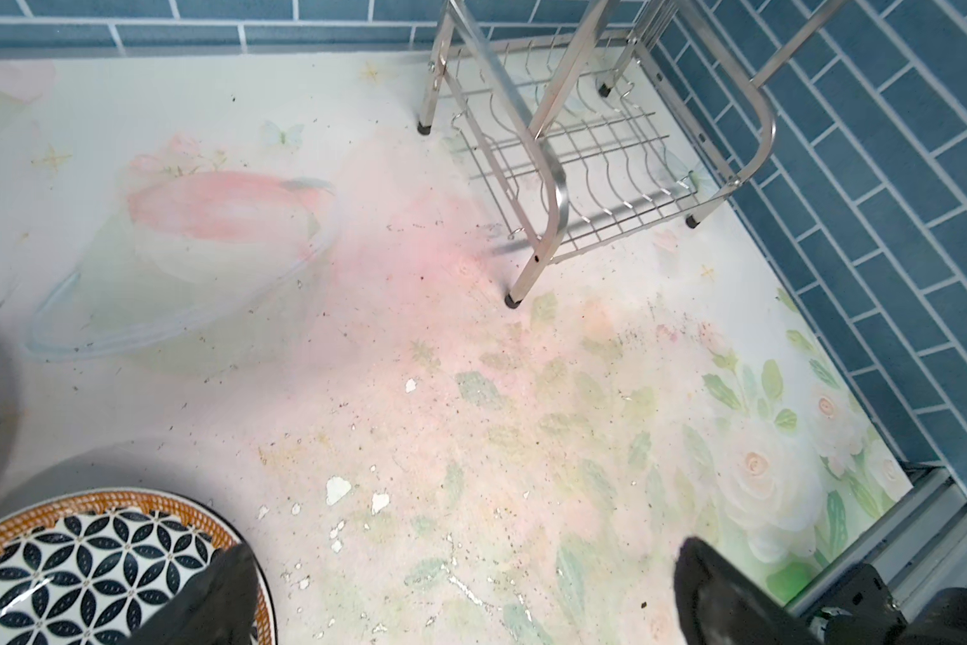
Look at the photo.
How far in the gripper's pointing direction does the black-lattice plate at (35, 569) lie beyond the fingertips? In cm, please. Answer in a sentence.
Answer: The black-lattice plate at (35, 569) is 10 centimetres ahead.
left or right of the gripper, the black-lattice plate at (35, 569)? Answer in a sentence.
Answer: I'd say left.
